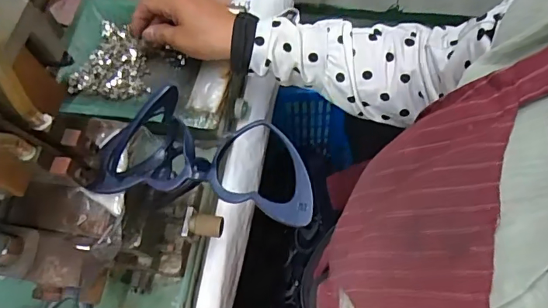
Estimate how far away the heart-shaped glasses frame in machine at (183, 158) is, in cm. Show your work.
Endpoints: (99, 152), (312, 188)
Physical size ≈ 14.2 cm
Size in pixels = √((312 - 99)² + (188 - 152)²) = 216 px
Focal length ≈ 470 px
Distance from the camera = focal length · physical size / size in pixels = 470 · 14.2 / 216 = 30.9 cm
